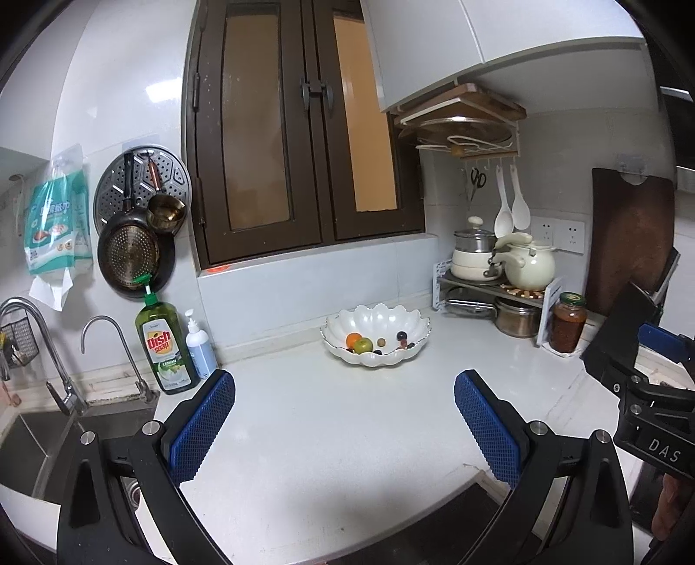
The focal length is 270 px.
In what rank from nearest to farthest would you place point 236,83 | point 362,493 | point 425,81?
point 362,493 → point 425,81 → point 236,83

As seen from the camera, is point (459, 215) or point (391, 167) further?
point (459, 215)

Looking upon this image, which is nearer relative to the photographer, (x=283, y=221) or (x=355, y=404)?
(x=355, y=404)

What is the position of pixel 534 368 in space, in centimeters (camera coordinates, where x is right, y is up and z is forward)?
(45.3, -17.4, 50.1)

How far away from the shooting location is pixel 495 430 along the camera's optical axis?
0.071 metres

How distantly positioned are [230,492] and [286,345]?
0.471 metres

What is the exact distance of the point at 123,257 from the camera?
1.546ft

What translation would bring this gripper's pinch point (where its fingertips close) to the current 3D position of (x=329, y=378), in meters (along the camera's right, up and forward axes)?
(-0.035, -0.157, 0.464)

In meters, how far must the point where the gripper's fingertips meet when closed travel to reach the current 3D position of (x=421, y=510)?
0.304

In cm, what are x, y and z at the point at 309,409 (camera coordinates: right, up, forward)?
(-7.0, -22.7, 49.3)

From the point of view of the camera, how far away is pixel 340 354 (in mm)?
601

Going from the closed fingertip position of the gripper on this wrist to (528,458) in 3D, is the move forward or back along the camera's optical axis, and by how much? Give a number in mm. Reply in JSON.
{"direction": "back", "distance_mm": 76}

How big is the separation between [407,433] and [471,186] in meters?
0.750

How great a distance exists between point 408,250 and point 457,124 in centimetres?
44.2

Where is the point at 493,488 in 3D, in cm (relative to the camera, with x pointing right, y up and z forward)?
(21.9, -28.4, 26.9)

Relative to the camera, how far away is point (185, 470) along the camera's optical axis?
0.061 metres

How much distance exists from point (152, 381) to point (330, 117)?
0.929 m

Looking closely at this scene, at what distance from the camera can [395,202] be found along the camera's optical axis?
87.9 centimetres

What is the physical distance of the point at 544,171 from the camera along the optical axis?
56.6 cm

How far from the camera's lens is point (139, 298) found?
0.542 m

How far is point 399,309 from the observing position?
0.779 m

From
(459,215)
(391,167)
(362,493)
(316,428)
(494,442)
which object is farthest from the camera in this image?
(459,215)

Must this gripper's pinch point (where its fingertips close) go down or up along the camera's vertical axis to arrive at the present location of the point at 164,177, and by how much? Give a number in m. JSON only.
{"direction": "up", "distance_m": 0.321}

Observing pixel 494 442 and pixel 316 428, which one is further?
pixel 316 428

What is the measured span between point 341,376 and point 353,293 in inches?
11.29

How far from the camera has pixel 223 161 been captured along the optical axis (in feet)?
2.027

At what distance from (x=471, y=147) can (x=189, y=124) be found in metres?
0.789
